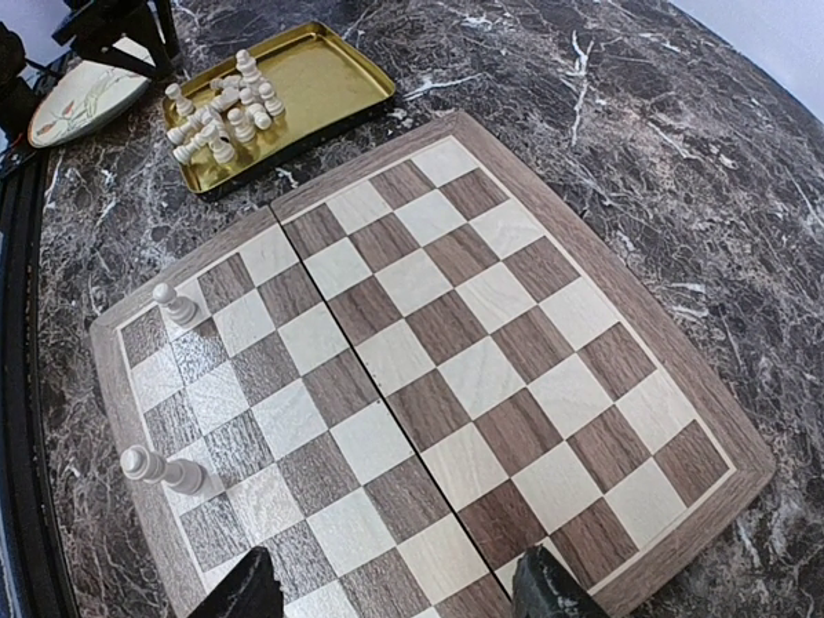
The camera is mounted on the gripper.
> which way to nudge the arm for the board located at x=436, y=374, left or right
right
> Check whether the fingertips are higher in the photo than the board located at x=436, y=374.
no
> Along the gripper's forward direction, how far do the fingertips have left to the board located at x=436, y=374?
around 12.6 centimeters
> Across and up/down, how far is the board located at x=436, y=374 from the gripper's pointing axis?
1.8 centimeters to the right and 2.4 centimeters down
